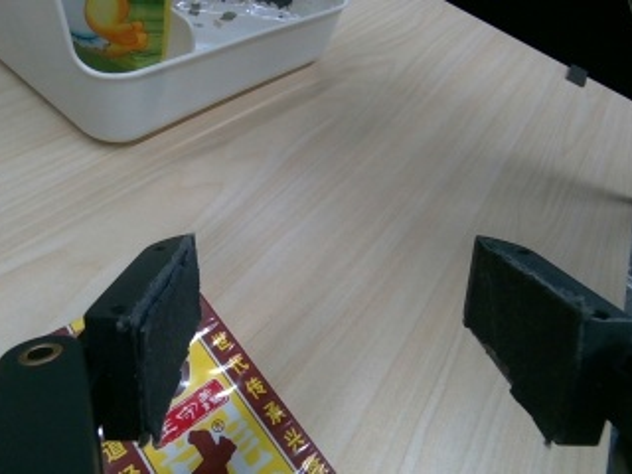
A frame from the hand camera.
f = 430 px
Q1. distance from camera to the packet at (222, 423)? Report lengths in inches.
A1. 5.7 in

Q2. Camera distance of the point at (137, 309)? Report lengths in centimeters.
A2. 6.8 cm

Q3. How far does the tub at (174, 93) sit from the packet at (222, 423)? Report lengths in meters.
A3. 0.176 m

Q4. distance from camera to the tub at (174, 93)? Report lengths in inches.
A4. 9.2 in

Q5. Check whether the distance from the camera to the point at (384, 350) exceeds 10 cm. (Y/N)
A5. Y

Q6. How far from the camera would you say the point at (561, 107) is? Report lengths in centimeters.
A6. 43.5 cm

